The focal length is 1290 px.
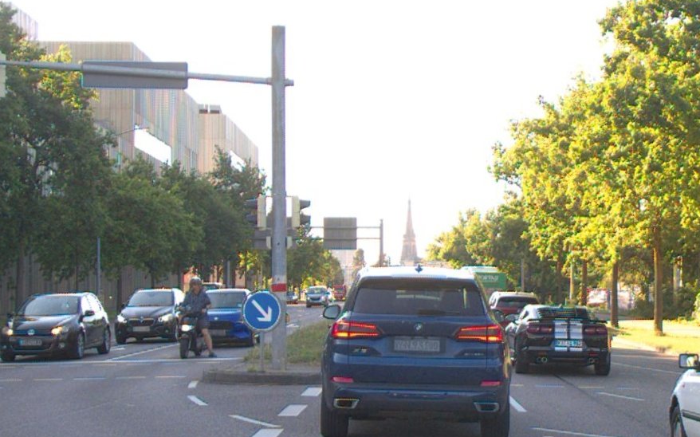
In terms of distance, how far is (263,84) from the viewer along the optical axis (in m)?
24.8

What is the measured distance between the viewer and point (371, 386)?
1218 centimetres

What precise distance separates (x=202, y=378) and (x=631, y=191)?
69.7ft

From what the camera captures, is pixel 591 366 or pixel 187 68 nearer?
pixel 187 68

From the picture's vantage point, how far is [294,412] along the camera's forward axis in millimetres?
16153

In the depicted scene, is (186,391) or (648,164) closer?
(186,391)

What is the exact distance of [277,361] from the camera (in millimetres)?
24338

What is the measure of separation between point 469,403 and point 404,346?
2.66 feet

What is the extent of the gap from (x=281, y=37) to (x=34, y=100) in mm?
33330

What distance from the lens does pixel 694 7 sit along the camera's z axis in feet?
112

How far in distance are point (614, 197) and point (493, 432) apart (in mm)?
32388

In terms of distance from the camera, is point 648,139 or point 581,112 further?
point 581,112

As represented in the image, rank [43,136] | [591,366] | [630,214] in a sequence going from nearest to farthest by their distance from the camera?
1. [591,366]
2. [630,214]
3. [43,136]

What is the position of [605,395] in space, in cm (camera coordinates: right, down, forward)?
(406, 269, 2023)

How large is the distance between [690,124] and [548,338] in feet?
38.1

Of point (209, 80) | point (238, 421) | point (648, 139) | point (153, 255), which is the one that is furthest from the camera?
point (153, 255)

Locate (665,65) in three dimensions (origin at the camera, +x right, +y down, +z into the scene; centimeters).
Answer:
(925, -428, 3744)

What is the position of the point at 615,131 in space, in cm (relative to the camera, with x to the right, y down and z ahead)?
(812, -255, 3913)

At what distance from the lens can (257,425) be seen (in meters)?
14.6

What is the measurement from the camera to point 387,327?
12.2 metres

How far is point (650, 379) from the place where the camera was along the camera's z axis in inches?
950

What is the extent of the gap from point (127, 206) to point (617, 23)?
43.7 m

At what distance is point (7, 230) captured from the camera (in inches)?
2107
